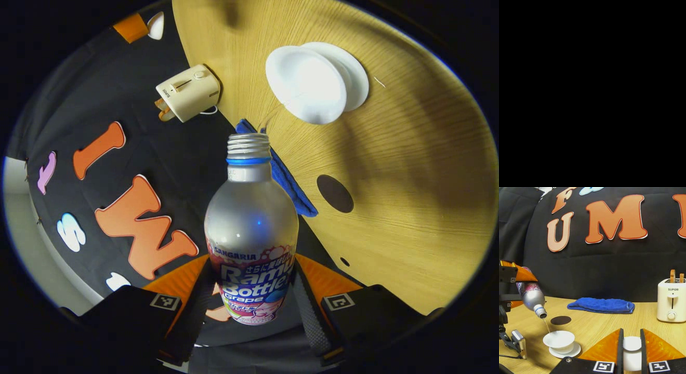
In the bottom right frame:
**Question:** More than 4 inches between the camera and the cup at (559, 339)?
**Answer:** yes

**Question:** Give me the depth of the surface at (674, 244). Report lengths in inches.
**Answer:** About 16.5 inches.

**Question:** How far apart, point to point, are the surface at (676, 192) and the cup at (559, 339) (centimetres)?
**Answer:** Somewhere around 81.9 centimetres.

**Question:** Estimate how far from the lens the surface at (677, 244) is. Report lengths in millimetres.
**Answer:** Around 411 millimetres.

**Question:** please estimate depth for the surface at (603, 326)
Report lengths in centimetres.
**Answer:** That's 40.9 centimetres.

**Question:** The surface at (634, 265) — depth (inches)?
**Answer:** The surface at (634, 265) sits about 22.2 inches away.

